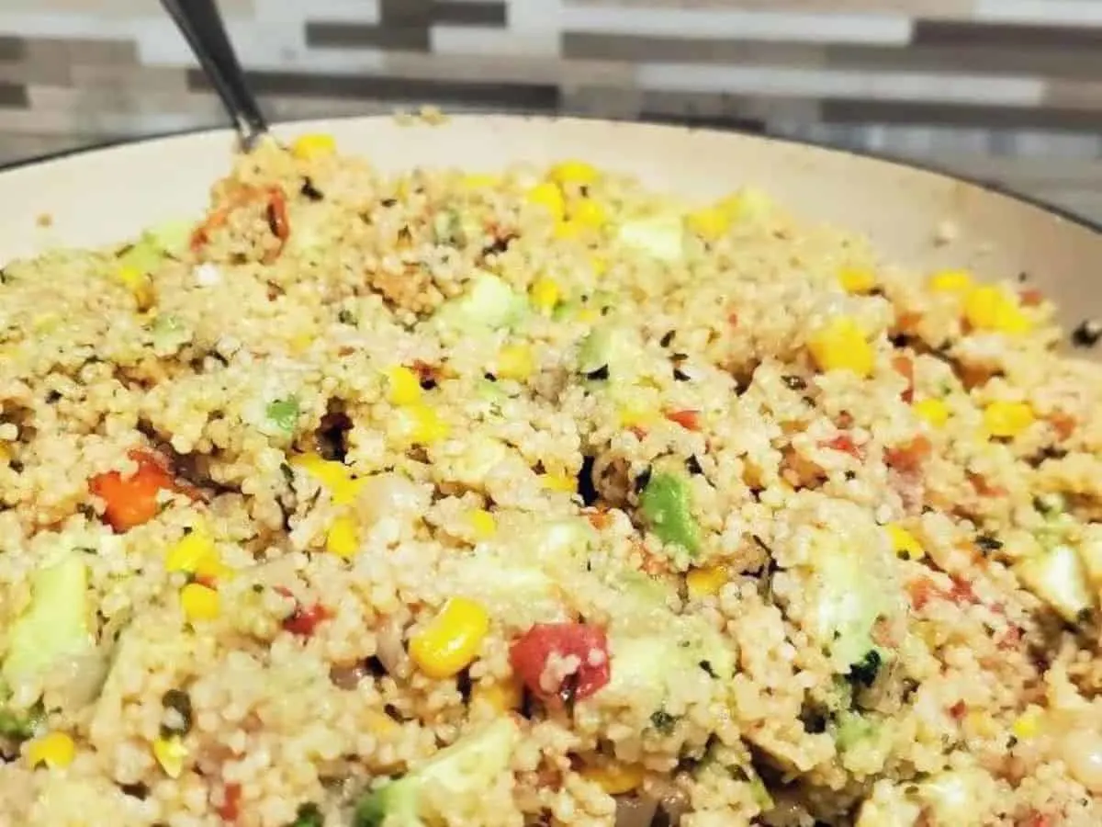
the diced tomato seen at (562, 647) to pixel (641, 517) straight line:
3 cm.
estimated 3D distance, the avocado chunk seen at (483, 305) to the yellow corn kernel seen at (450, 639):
8 cm.
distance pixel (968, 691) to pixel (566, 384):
8 cm.
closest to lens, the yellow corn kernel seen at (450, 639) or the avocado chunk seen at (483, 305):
The yellow corn kernel.
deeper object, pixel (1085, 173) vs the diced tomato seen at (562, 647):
Pixel (1085, 173).
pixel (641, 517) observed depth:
30 cm.
